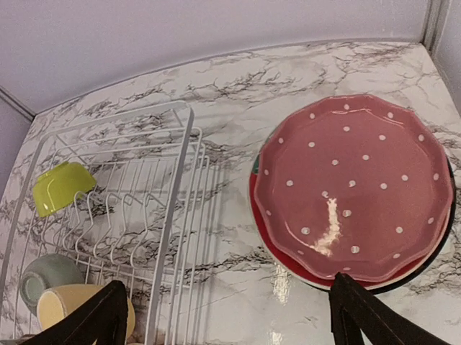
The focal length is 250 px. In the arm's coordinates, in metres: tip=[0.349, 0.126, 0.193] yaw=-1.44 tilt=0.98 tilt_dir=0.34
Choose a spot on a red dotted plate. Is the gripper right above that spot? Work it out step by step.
Red dotted plate: pixel (353, 190)
Spot straight below the gripper: (276, 292)
Offset right in the picture ≈ 0.090 m
Offset up in the picture ≈ 0.085 m
Picture right, in the arm's axes = (cos(yaw), sin(yaw)) = (cos(-1.44), sin(-1.44)) = (0.130, -0.991)
Picture up, in the arm's axes = (-sin(yaw), cos(yaw)) = (0.991, 0.130)
Move = offset right × picture right + offset up × picture up = 0.090 × (0.130, -0.991) + 0.085 × (0.991, 0.130) = (0.096, -0.078) m
Target = tip + move = (0.349, 0.126) + (0.096, -0.078) = (0.445, 0.048) m
Length of the move = √(0.096² + (-0.078)²) = 0.124 m
Lined up (within 0.02 m)? 0.124 ≥ 0.02, so no
